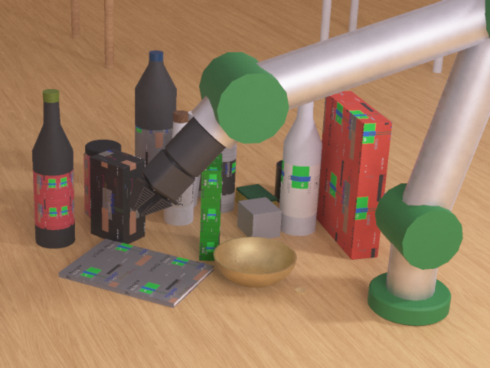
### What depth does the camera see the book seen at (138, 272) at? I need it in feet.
about 5.9 feet

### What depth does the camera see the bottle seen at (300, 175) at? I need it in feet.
about 6.4 feet

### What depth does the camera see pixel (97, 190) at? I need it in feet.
about 6.3 feet

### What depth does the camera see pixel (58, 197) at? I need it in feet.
about 6.1 feet

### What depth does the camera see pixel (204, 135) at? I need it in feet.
about 4.8 feet

